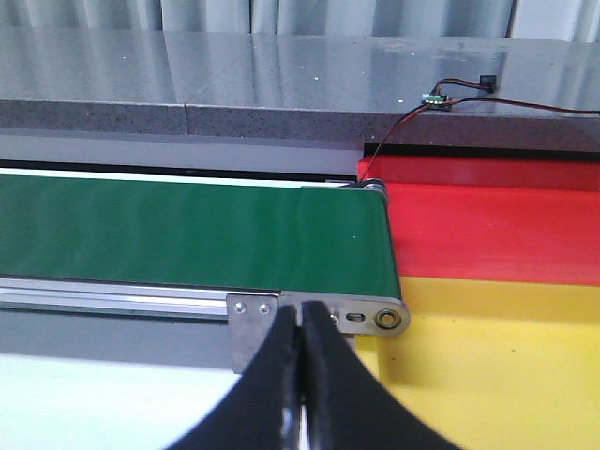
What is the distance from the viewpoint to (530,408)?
295mm

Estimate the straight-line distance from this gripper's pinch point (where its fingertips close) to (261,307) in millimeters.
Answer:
181

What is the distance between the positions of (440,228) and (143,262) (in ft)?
1.008

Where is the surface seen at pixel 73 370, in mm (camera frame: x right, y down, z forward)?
(-156, 109, 326)

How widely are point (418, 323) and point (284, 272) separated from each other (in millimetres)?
125

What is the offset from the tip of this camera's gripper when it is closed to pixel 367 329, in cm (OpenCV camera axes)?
(4.1, 4.1, 17.5)

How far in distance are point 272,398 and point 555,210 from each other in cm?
53.9

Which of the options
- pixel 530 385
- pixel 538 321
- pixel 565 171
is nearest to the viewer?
pixel 530 385

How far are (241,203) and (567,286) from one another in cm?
26.5

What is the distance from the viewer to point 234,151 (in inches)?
23.70

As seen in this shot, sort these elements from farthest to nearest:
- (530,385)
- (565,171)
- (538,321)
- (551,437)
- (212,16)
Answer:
1. (212,16)
2. (565,171)
3. (538,321)
4. (530,385)
5. (551,437)

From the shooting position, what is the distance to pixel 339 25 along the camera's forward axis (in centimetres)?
109.4

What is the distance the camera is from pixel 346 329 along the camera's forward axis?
0.293 m

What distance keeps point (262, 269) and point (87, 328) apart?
157 mm

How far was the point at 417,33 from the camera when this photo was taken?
1109 millimetres

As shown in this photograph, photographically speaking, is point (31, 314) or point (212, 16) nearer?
point (31, 314)

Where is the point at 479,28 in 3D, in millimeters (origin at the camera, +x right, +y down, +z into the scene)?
(430, -437, 1096)

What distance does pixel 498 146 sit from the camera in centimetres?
54.5

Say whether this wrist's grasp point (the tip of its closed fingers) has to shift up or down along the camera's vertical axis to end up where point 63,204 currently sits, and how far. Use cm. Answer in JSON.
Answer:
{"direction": "up", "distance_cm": 4.0}

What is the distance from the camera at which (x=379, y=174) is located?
0.583 m

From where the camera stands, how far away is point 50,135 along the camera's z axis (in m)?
0.622

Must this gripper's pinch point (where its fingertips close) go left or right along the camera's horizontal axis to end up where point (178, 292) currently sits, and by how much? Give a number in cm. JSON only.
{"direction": "left", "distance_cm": 7.9}

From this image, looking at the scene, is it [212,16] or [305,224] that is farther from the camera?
[212,16]

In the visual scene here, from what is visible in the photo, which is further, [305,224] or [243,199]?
[243,199]

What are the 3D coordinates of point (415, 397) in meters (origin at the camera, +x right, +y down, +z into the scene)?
(0.077, 0.119, 0.302)

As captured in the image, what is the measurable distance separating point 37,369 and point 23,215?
4.96 inches

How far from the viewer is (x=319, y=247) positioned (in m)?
0.336
